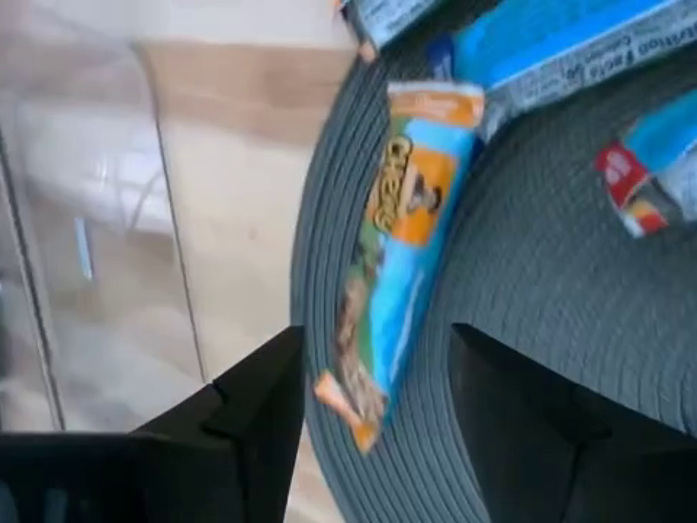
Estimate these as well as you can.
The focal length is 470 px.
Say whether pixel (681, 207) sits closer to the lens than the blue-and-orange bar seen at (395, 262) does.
Yes.
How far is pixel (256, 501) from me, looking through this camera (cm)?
About 6.5 centimeters from the camera.
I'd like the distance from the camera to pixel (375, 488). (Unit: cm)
20.8 centimeters or so.
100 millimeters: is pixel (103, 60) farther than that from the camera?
Yes.
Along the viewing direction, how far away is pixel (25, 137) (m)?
Roughly 0.297 meters.
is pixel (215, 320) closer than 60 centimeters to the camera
Yes.
